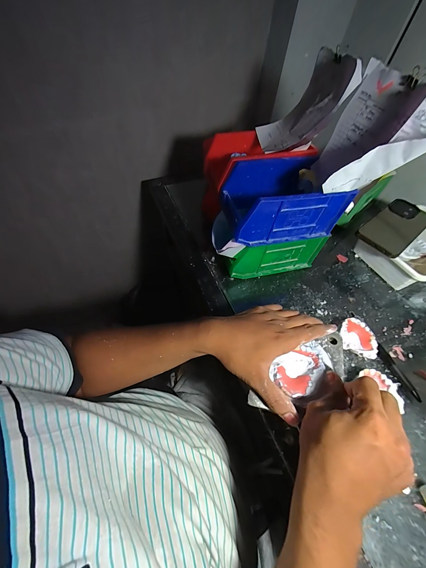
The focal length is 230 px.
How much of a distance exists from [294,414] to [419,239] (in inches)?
17.95

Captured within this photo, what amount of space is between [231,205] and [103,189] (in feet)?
1.455

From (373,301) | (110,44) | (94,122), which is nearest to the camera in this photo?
(110,44)

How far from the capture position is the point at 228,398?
460mm

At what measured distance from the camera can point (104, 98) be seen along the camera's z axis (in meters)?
0.435

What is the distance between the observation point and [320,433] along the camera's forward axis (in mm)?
237

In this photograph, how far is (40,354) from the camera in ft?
0.937

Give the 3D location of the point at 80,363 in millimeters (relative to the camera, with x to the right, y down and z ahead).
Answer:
(-192, 114, 333)

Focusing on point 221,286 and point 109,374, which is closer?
point 109,374

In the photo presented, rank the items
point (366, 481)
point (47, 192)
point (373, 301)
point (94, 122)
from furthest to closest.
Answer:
point (47, 192) > point (94, 122) > point (373, 301) > point (366, 481)

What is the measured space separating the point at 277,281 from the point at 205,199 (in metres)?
0.247

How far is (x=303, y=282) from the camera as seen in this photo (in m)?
0.446

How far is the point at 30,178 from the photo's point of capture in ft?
1.891

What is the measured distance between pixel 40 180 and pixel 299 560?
822 millimetres

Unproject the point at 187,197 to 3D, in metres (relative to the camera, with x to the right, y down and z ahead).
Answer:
(-0.064, -0.213, 0.567)

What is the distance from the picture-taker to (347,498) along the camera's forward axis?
0.697 feet

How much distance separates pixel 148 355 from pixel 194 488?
0.161m

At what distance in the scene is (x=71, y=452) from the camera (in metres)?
0.198

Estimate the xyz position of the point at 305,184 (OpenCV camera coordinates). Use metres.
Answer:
(0.140, -0.152, 0.358)

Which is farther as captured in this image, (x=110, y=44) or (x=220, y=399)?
(x=220, y=399)

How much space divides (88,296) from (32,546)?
2.709ft

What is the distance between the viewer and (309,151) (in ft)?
1.235
